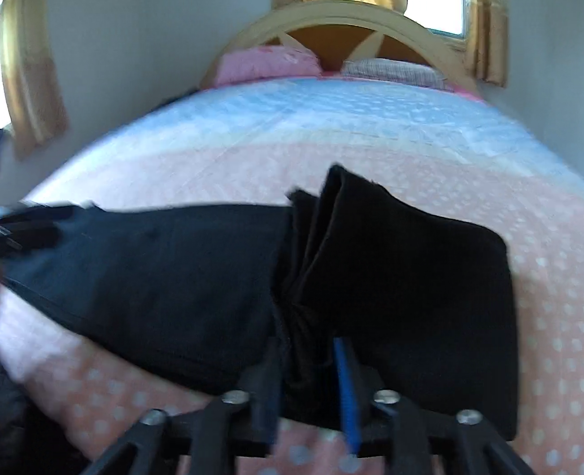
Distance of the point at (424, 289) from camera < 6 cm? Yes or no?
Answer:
no
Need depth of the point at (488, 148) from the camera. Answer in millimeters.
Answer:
406 mm
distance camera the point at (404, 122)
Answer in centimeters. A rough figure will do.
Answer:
51 cm
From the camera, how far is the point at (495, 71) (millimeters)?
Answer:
1148 mm
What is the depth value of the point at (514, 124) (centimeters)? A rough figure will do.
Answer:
69 cm
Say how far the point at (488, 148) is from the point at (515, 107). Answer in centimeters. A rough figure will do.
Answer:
162 cm
